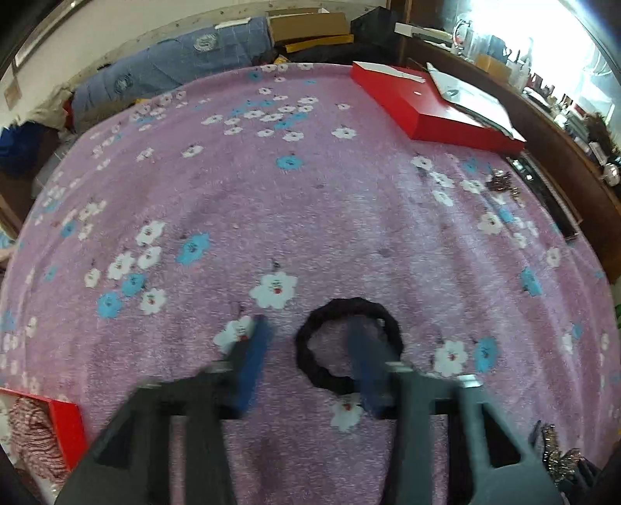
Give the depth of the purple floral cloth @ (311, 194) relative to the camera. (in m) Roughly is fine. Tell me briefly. The purple floral cloth @ (311, 194) sits 0.18 meters from the camera.
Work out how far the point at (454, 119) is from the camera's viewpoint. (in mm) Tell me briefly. The point at (454, 119) is at a depth of 209 millimeters.
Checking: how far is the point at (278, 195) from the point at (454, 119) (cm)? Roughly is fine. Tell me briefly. Going straight from the point at (278, 195) to the point at (454, 119) covers 23 centimeters.
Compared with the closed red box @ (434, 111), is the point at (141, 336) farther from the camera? No
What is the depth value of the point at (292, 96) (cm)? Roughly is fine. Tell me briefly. Looking through the camera, the point at (292, 96) is about 28 centimeters away.
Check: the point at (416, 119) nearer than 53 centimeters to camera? Yes
